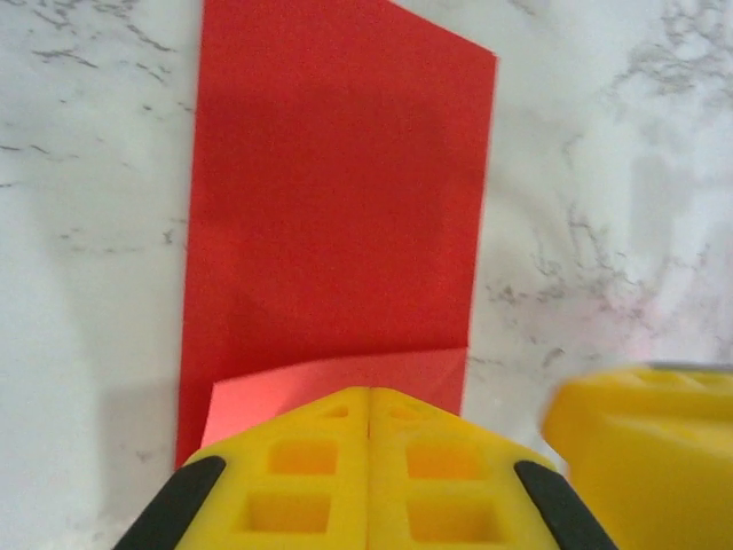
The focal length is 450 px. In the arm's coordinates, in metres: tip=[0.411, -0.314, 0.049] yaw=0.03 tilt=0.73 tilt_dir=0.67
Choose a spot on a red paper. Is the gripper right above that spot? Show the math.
Red paper: at (345, 109)
Going straight down, the gripper lands at: (300, 371)
Gap right in the picture ≈ 0.014 m
Gap up in the picture ≈ 0.072 m
Picture right, in the arm's axes = (cos(yaw), sin(yaw)) = (cos(0.03), sin(0.03)) = (1.000, 0.030)
Picture up, in the arm's axes = (-sin(yaw), cos(yaw)) = (-0.030, 1.000)
Move = gap right · picture right + gap up · picture up = 0.014 · (1.000, 0.030) + 0.072 · (-0.030, 1.000) = (0.012, 0.072) m
Target = tip + move = (0.411, -0.314) + (0.012, 0.072) = (0.423, -0.242) m
Distance to move = √(0.012² + 0.072²) = 0.073 m
Lined up (within 0.02 m)? 0.073 ≥ 0.02, so no
